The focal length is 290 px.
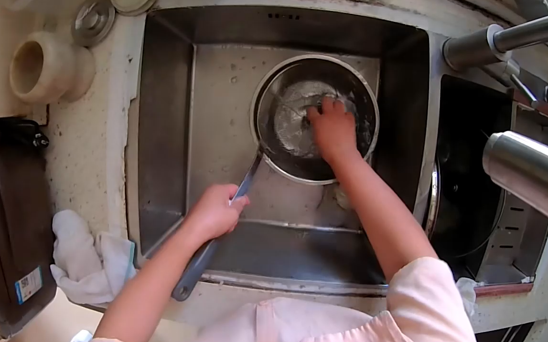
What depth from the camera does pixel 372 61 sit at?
56.2 cm

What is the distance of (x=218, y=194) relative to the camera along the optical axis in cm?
40.2

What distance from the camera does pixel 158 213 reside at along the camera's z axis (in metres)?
0.487

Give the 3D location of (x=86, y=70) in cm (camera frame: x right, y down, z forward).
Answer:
(-26.6, -15.3, 34.5)

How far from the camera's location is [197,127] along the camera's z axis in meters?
0.589

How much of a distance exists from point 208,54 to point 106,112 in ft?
0.895

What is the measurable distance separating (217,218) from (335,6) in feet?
1.091

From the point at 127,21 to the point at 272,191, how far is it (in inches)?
17.05

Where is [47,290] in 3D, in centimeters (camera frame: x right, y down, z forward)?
(-38.4, 20.3, 36.1)

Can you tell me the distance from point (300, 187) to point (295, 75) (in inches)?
9.15

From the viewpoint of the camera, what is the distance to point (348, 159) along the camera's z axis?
1.439 feet

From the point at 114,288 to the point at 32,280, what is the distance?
0.460 feet

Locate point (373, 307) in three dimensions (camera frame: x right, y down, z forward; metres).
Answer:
(0.168, 0.215, 0.417)

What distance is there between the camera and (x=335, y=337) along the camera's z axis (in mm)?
261

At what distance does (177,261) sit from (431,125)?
388 mm

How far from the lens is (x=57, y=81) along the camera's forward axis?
284 millimetres

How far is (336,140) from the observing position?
464mm

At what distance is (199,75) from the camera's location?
22.66 inches
